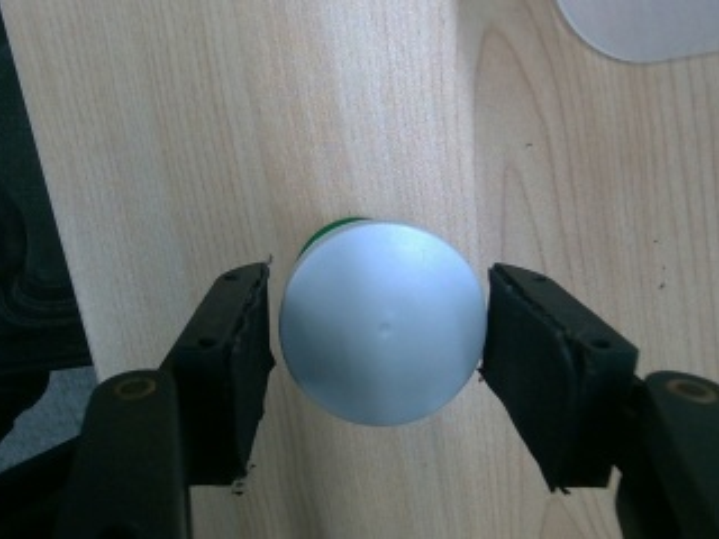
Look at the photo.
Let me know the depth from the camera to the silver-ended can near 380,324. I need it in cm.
approx. 8.5cm
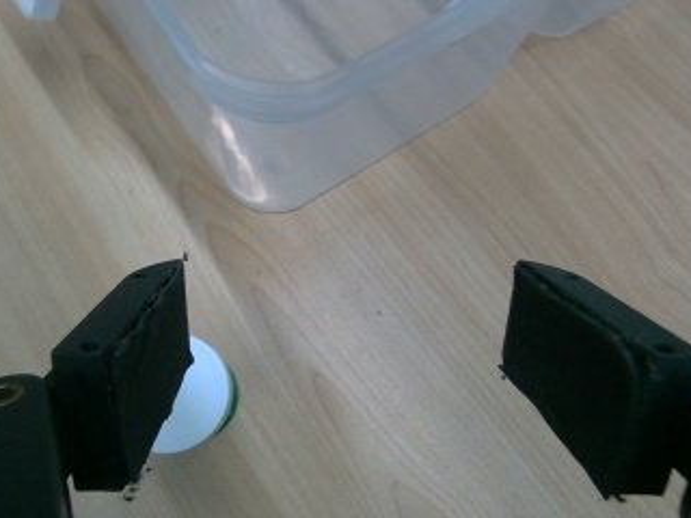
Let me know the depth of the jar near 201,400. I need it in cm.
approx. 15.6cm
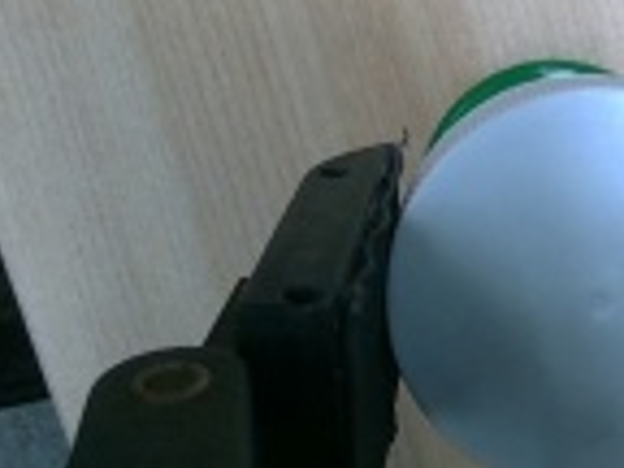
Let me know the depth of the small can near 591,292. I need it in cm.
approx. 8.0cm
